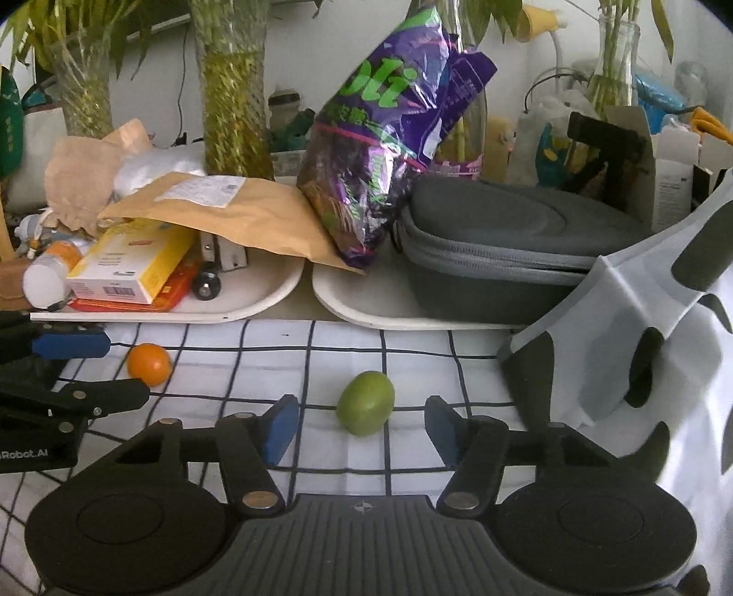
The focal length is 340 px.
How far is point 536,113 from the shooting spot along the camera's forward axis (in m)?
0.300

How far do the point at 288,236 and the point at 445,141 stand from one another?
19.5 centimetres

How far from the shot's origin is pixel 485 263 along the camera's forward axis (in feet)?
0.586

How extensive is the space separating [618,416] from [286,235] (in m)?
0.230

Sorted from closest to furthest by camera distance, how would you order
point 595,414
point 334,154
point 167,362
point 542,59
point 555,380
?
1. point 595,414
2. point 555,380
3. point 167,362
4. point 334,154
5. point 542,59

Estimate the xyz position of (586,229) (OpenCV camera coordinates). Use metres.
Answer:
(0.144, -0.058, 0.181)

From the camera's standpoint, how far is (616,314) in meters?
0.140

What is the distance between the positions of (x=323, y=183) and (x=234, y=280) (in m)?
0.107

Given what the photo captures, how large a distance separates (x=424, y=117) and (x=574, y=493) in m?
0.250

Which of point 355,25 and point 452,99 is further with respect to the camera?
point 355,25

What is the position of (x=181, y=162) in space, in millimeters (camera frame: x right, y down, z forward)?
(-194, -169, 304)

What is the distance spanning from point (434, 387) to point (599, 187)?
291mm

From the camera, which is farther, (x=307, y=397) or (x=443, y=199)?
(x=443, y=199)

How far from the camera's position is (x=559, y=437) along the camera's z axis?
0.075 meters

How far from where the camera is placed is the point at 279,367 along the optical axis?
0.668 ft

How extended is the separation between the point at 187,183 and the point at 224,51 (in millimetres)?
141

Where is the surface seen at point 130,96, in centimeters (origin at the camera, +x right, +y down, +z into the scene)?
(-64.8, -62.5, 64.0)

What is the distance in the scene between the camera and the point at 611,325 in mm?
143

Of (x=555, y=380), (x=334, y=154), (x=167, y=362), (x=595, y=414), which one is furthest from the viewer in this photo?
(x=334, y=154)

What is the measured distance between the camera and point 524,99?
25.67 inches

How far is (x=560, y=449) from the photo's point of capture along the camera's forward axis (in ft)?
0.230

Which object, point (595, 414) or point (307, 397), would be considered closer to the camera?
point (595, 414)

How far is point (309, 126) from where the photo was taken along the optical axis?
1.865 feet
